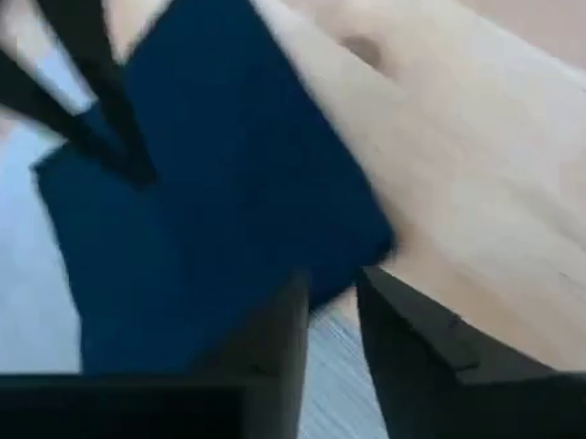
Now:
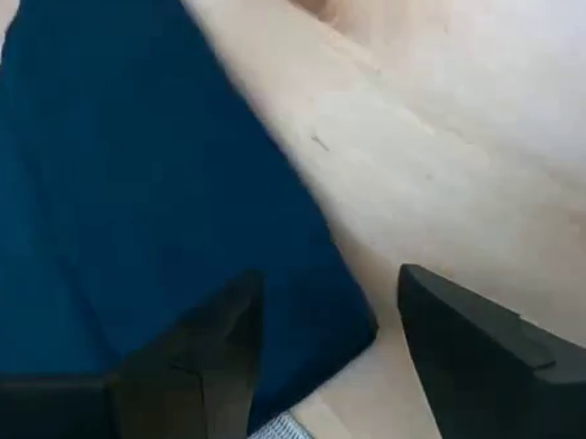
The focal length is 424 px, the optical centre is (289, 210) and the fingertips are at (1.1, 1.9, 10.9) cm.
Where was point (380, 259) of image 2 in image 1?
[401, 207]
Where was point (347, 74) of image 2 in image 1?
[390, 103]
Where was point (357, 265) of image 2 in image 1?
[386, 210]
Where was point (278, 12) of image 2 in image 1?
[346, 59]
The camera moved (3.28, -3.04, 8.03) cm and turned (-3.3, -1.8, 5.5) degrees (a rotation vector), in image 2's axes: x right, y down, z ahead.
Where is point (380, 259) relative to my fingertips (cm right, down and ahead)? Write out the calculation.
Same point in image 1: (401, 207)
Lens distortion: small
Corrected for the turn = (401, 207) rotated by (3.3, 1.8, -5.5) degrees = (414, 171)
Parallax in y = 171 - 259 = -88 px
Pixels from centre = 171 - 210 = -39 px
Depth = (focal length * move down - pixels from centre * move ahead) / parallax = (424 * (-3.04) - (-39) * 8.03) / (-88) = (-1288.96 - (-313.17)) / (-88) = -975.79 / (-88) = 11.1 cm
Right of the camera = (x - centre x) * depth / focal length = (380 - 289) * 11.1 / 424 = 2.4 cm
Down from the camera = (y - centre y) * depth / focal length = (259 - 210) * 11.1 / 424 = 1.3 cm
From the fingertips = (right, down, depth) - fingertips = (2.4, 1.3, 11.1) - (1.1, 1.9, 10.9) = (1.3, -0.6, 0.2) cm
Is that point where the fingertips would close? yes
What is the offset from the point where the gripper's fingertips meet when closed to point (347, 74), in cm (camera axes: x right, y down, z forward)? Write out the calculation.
Same point in image 1: (390, 103)
Lens distortion: small
Corrected for the turn = (390, 103) rotated by (3.3, 1.8, -5.5) degrees = (394, 66)
Parallax in x = 394 - 347 = 47 px
Pixels from centre = 394 - 289 = 105 px
Depth = (focal length * move right - pixels from centre * move ahead) / parallax = (424 * 3.28 - 105 * 8.03) / 47 = (1390.72 - 843.15) / 47 = 547.57 / 47 = 11.7 cm
Right of the camera = (x - centre x) * depth / focal length = (347 - 289) * 11.7 / 424 = 1.6 cm
Down from the camera = (y - centre y) * depth / focal length = (74 - 210) * 11.7 / 424 = -3.8 cm
From the fingertips = (right, down, depth) - fingertips = (1.6, -3.8, 11.7) - (1.1, 1.9, 10.9) = (0.5, -5.7, 0.8) cm
Is that point where the fingertips would close? no
